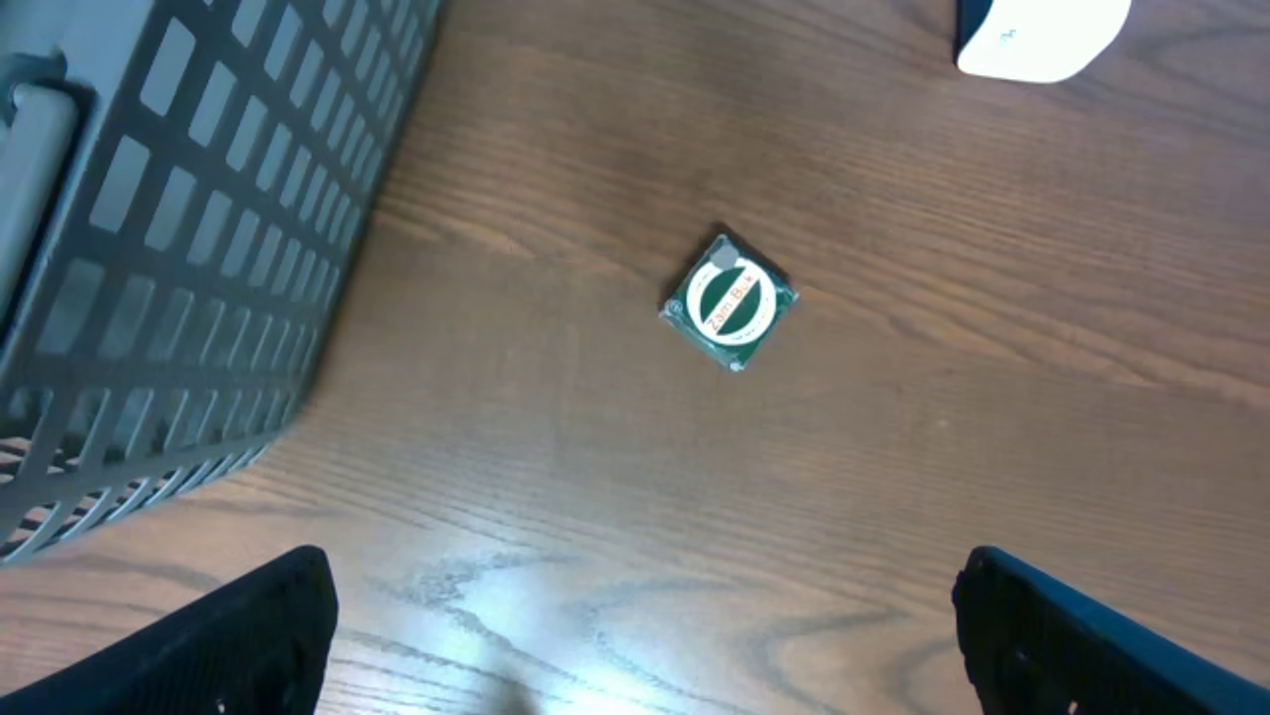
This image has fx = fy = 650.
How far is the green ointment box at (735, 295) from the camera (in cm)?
41.3
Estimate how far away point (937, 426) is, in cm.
43.5
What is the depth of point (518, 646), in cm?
40.2
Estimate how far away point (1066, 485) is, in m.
0.438
